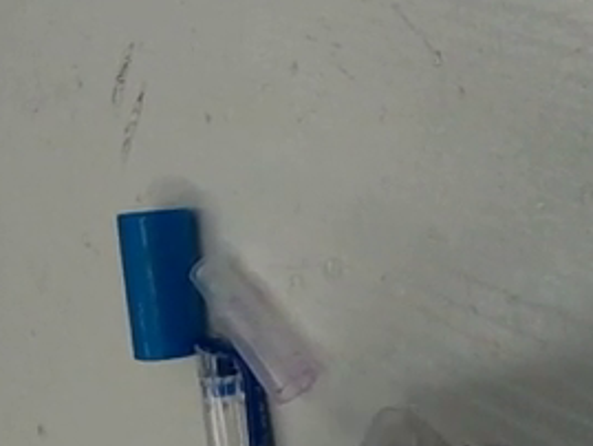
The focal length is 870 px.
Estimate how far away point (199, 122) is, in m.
0.18
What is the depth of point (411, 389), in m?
0.16
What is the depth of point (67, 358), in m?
0.22
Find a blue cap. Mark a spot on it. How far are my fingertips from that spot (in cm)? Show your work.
Where the fingertips would meet: at (364, 425), depth ≈ 14.9 cm
Blue cap: at (157, 239), depth ≈ 17.4 cm
Ahead = object depth − fingertip depth = 17.4 − 14.9 = 2.5 cm
Right of the fingertips ≈ -4.2 cm
Down from the fingertips ≈ -3.4 cm
Distance = √(ahead² + right² + down²) = √(2.5² + (-4.2)² + (-3.4)²) = 6.0 cm
